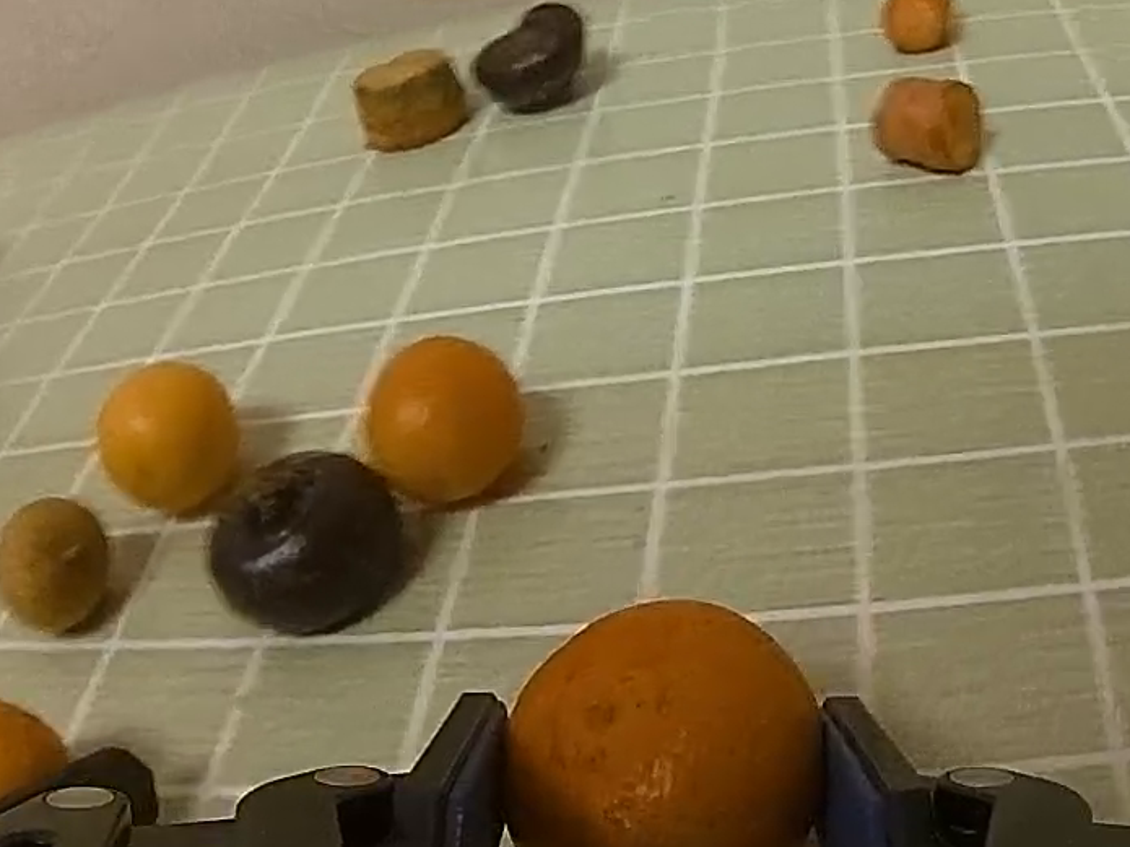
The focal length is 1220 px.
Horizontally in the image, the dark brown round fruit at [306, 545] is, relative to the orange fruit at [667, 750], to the left.
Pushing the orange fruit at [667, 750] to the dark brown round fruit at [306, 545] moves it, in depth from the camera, farther
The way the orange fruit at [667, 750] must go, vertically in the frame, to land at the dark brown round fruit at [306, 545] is up.
